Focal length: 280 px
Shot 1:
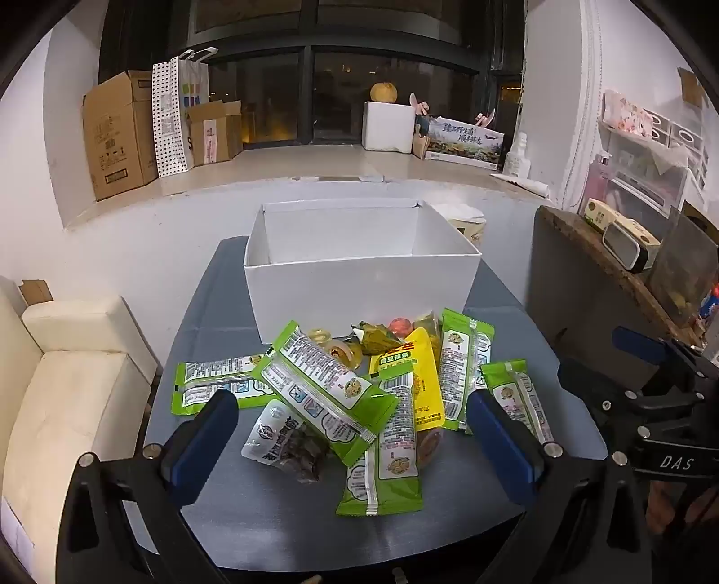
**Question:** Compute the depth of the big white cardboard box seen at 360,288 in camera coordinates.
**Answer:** 318 millimeters

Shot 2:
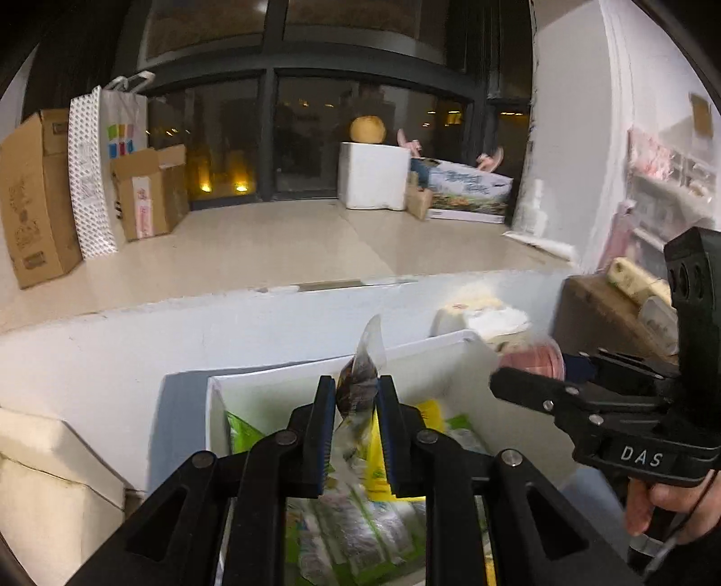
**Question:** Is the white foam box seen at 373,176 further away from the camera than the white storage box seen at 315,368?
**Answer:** yes

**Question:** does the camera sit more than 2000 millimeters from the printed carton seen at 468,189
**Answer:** no

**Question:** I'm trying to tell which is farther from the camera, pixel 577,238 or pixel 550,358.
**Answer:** pixel 577,238

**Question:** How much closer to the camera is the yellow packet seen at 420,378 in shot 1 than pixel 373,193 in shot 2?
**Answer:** 399 millimeters

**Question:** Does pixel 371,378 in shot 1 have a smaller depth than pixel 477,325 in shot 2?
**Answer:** yes

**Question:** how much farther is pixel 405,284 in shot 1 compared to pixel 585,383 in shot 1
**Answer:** 225 millimeters

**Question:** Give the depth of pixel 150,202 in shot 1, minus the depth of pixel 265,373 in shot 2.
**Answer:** 237 millimeters

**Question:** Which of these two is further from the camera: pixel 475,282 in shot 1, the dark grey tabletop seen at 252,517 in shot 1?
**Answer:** pixel 475,282 in shot 1

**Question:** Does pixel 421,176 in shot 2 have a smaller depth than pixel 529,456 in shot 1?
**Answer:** no

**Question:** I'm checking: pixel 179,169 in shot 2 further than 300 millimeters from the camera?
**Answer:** yes

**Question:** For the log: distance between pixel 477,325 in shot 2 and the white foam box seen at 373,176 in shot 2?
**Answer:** 477 millimeters

